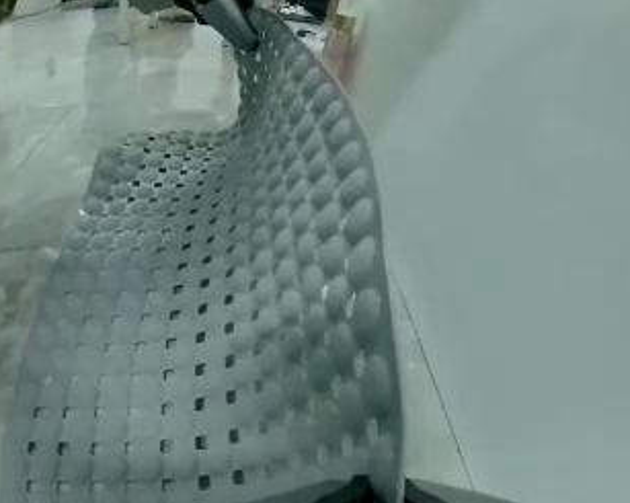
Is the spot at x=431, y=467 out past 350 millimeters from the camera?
Nope
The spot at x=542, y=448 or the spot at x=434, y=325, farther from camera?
The spot at x=434, y=325
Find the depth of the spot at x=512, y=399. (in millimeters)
169 millimeters
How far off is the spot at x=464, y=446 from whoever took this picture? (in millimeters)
208 millimeters
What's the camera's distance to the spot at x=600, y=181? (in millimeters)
126 millimeters
